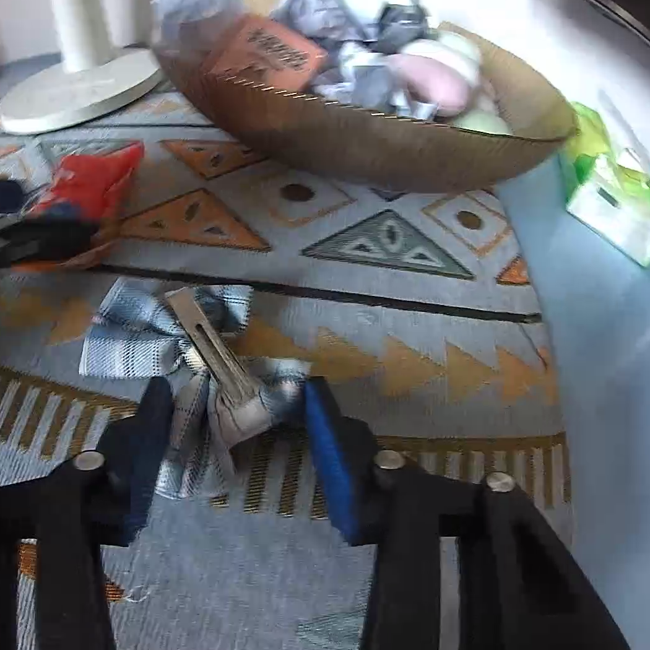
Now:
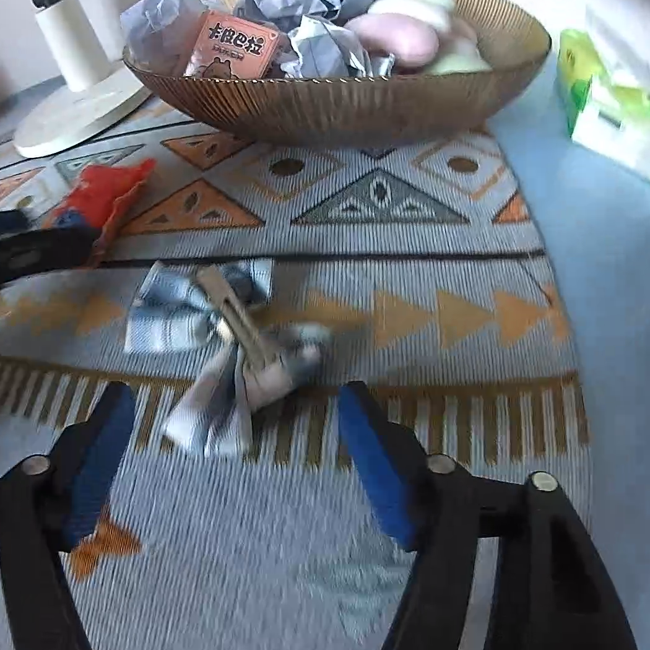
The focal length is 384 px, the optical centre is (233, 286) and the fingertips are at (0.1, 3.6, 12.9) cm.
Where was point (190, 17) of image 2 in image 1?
[231, 15]
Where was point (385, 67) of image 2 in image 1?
[425, 111]
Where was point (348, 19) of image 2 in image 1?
[386, 54]
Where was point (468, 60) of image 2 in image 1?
[490, 119]
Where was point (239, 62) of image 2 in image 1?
[277, 73]
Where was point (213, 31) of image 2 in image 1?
[253, 36]
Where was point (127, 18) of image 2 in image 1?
[163, 1]
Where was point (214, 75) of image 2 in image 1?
[246, 80]
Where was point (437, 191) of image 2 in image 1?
[446, 243]
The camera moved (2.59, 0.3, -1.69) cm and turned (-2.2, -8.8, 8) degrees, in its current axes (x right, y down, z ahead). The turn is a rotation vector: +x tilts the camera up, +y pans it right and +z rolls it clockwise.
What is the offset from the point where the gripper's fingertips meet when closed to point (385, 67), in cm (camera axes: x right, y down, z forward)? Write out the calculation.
Same point in image 1: (425, 111)
Lens distortion: significant, but it mostly cancels in the depth
Without the rotation = (425, 111) rotated by (2.2, 8.8, -8) degrees = (479, 43)
Shift in x = 479 - 385 = 94 px
Pixels from centre = 479 - 233 = 246 px
Depth = (focal length × move right - pixels from centre × move ahead) / shift = (384 × 2.59 - 246 × (-1.69)) / 94 = (994.56 - (-415.74)) / 94 = 1410.3 / 94 = 15.0 cm
Right of the camera ≈ 7.2 cm
Down from the camera ≈ -10.4 cm
Offset = (right, down, depth) - fingertips = (7.2, -10.4, 15.0) - (0.1, 3.6, 12.9) = (7.1, -14.0, 2.1) cm
Between the fingers? no
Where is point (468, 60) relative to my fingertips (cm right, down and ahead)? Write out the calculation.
Same point in image 1: (490, 119)
Lens distortion: significant, but it mostly cancels in the depth
Without the rotation = (490, 119) rotated by (2.2, 8.8, -8) degrees = (560, 35)
Shift in x = 560 - 468 = 92 px
Pixels from centre = 560 - 233 = 327 px
Depth = (focal length × move right - pixels from centre × move ahead) / shift = (384 × 2.59 - 327 × (-1.69)) / 92 = (994.56 - (-552.63)) / 92 = 1547.19 / 92 = 16.8 cm
Right of the camera ≈ 14.1 cm
Down from the camera ≈ -13.6 cm
Offset = (right, down, depth) - fingertips = (14.1, -13.6, 16.8) - (0.1, 3.6, 12.9) = (14.0, -17.2, 3.9) cm
Between the fingers? no
